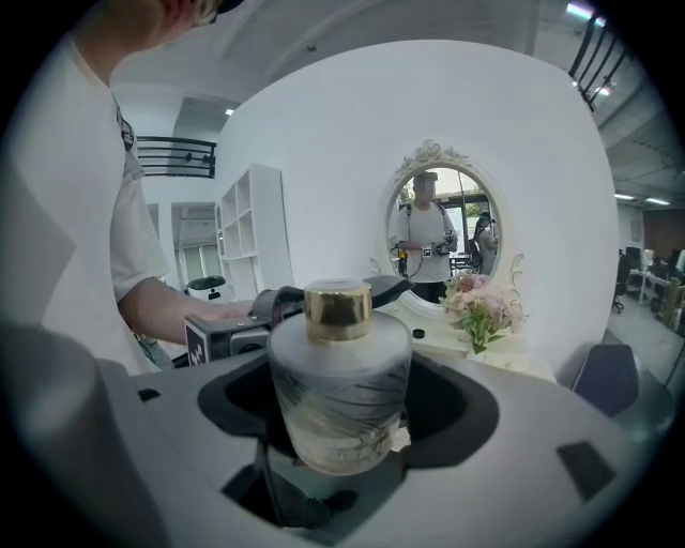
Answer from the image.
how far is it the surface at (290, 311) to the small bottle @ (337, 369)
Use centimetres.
9.4

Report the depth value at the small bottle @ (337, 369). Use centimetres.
5.4

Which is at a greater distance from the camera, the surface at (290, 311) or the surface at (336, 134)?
surface at (336, 134)

